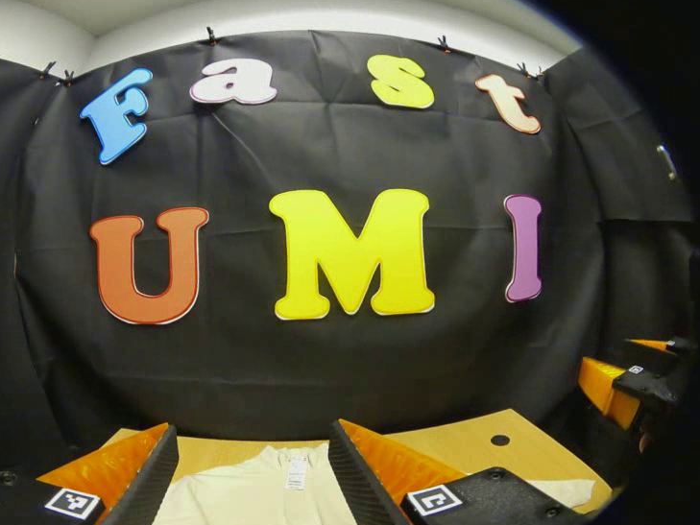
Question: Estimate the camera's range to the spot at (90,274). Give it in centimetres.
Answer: About 53.7 centimetres

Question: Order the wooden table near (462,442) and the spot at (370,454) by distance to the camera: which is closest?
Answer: The spot at (370,454)

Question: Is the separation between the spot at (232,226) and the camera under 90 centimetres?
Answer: Yes

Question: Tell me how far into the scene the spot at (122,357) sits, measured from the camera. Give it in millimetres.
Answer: About 524 millimetres

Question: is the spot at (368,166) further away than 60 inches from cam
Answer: No

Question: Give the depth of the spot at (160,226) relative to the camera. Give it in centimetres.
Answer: About 58.0 centimetres

